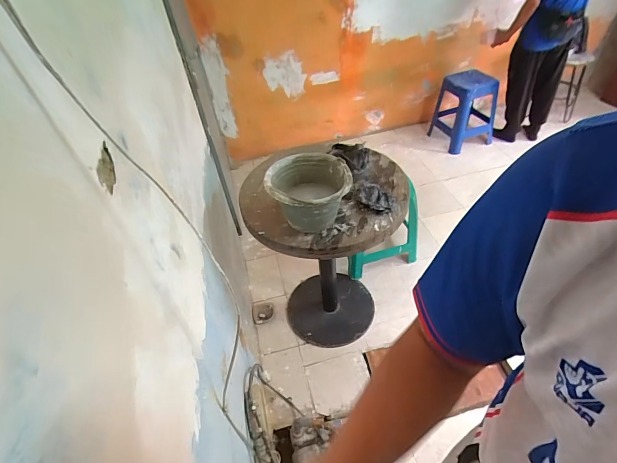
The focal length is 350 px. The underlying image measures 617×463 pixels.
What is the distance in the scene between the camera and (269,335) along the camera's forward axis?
5.628ft

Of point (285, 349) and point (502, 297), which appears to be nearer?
point (502, 297)

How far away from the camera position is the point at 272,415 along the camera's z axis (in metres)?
1.410

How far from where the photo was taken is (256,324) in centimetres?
175.8

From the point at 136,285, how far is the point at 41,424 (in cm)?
23.7

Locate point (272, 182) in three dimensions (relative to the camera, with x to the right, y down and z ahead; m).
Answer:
(-0.107, -0.146, 1.059)

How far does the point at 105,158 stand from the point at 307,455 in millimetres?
1264

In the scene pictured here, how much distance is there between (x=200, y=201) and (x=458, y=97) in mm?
2230

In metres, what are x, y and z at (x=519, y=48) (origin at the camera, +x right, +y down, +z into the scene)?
(1.380, -1.193, 2.271)

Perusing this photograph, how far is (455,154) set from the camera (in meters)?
2.688

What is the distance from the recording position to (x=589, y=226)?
19.0cm

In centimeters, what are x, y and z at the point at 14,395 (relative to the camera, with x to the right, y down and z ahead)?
(-19.8, 11.1, 24.2)

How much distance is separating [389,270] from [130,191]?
5.107 ft

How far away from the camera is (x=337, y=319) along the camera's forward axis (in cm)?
171.3

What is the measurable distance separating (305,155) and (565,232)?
97.9cm

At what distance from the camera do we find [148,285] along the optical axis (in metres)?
0.530

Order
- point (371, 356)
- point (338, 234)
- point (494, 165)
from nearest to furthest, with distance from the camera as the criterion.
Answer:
point (338, 234)
point (371, 356)
point (494, 165)

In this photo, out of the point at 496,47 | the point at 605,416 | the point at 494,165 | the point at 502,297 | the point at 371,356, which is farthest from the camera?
the point at 494,165

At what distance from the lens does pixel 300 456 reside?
130.6 centimetres

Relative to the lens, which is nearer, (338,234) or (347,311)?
(338,234)

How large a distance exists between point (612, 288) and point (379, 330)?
4.999 ft

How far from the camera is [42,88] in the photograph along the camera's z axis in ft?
1.163

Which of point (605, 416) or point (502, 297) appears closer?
point (605, 416)
